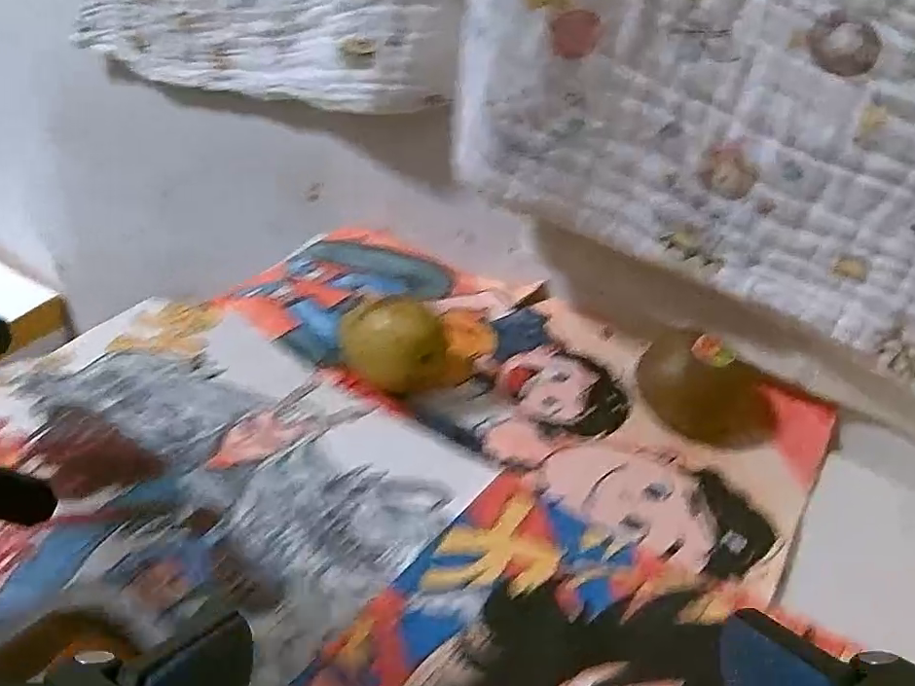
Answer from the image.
distance from the brown fruit at (696, 381) to the yellow-green fruit at (396, 344):
15.7 centimeters
grip width for the brown fruit at (696, 381):
5.2 centimeters
camera-to-brown fruit at (696, 381) distance:
37.3 centimeters
the yellow-green fruit at (396, 344) range from camera:
36.1 centimeters
